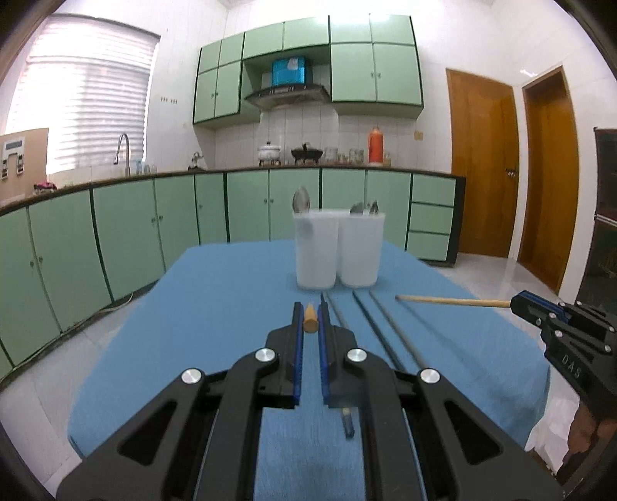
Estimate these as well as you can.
**Could you check which is nearer to the camera, the cups near column 314, row 250 or pixel column 308, row 188?**
The cups near column 314, row 250.

**Give me the depth of pixel column 128, row 184. (Unit: m)**
Approximately 1.09 m.

**Is pixel column 438, row 178 more than 0.9 m from where the picture was taken? True or false?**
True.

**Quick one: depth of pixel column 167, row 134? (Unit: m)**
Approximately 1.83 m.

**Say how far pixel column 128, row 184 is from the cups near column 314, row 250. (Unit: m)**
Approximately 1.39 m.

**Which is nearer in depth, pixel column 471, row 326 or pixel column 403, row 78?**
Pixel column 471, row 326.

